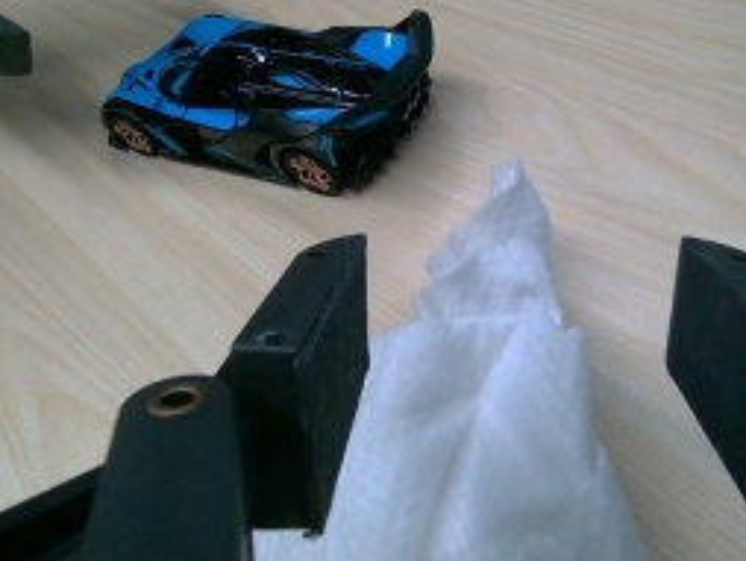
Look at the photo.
> How long is the car seen at x=265, y=101? Tell me briefly.
around 12.8 cm
